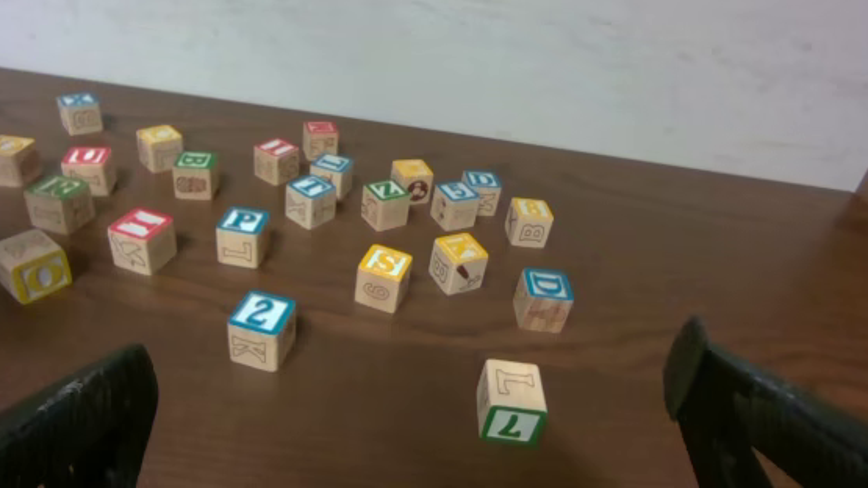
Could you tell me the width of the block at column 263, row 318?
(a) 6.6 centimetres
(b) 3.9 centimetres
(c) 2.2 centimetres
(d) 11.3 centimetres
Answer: b
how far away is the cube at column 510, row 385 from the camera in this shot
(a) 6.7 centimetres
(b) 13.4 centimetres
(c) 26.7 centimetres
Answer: c
